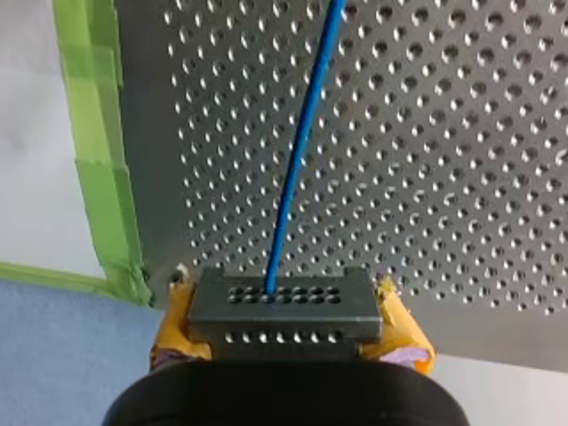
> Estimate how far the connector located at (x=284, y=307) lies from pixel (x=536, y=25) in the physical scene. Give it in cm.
approx 26.3 centimetres
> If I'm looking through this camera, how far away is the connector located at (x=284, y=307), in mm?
114 millimetres.
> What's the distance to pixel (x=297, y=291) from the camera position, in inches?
Estimated at 4.8 inches.
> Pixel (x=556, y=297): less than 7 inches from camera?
No.
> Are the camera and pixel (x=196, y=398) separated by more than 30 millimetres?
Yes.
